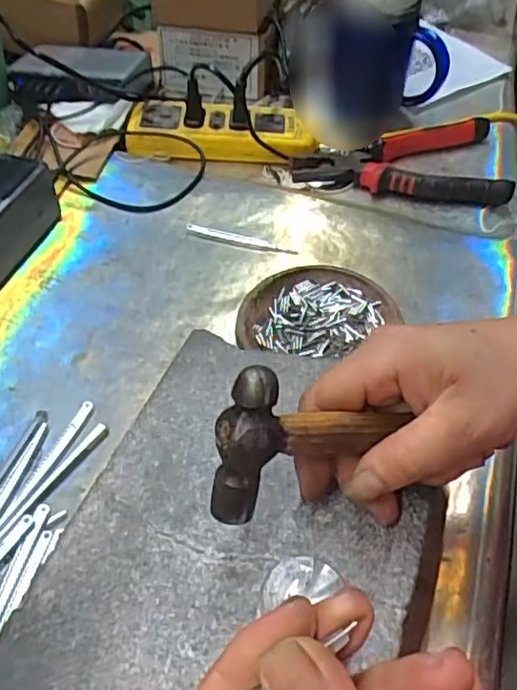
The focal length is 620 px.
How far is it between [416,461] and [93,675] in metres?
0.153

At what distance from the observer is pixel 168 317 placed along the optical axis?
1.449ft

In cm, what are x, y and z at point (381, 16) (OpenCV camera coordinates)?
(12.0, -32.2, 59.8)

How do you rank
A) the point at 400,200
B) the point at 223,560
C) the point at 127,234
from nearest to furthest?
1. the point at 223,560
2. the point at 127,234
3. the point at 400,200

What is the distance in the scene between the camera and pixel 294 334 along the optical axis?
42.2 centimetres

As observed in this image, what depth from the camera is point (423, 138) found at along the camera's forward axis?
587 mm

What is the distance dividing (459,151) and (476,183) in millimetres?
80

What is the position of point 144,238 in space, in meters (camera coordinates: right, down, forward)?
(-0.092, -0.086, 0.498)

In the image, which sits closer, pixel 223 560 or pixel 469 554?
pixel 223 560

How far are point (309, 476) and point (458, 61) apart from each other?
620 mm

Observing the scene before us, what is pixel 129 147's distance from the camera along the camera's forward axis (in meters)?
0.574

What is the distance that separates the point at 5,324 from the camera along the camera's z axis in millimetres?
433

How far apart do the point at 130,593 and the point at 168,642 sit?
26 millimetres

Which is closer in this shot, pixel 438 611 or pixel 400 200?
pixel 438 611

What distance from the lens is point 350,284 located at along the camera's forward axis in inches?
17.58

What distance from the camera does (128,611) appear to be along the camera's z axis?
0.259 metres

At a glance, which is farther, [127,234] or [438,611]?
[127,234]

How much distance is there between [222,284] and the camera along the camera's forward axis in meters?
0.464

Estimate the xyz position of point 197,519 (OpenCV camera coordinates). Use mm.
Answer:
(-28, 80, 285)

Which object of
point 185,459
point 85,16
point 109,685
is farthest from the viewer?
point 85,16

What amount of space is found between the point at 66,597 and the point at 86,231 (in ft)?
1.031

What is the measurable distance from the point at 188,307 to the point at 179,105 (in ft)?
0.786

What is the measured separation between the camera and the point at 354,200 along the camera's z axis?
0.544 meters
